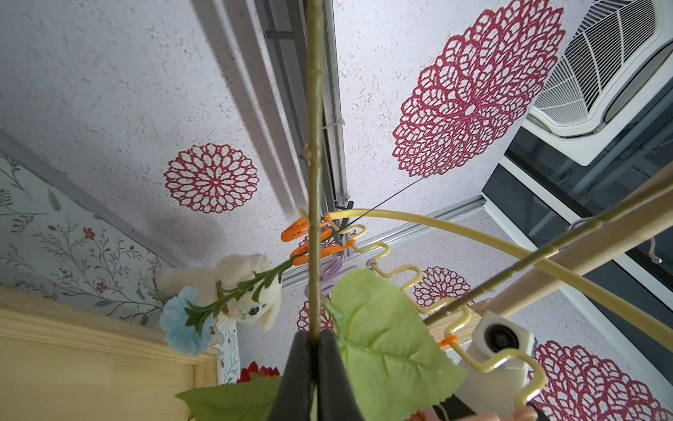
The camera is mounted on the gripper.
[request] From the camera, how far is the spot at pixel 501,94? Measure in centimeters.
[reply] about 57.6 cm
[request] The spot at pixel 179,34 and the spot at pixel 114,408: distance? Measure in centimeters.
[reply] about 43.2 cm
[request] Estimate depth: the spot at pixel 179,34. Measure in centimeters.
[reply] about 27.3 cm
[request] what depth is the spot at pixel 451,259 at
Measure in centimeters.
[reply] about 82.9 cm
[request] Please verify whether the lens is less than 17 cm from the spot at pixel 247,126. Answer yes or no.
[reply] no
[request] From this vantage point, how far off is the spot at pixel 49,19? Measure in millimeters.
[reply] about 223 mm
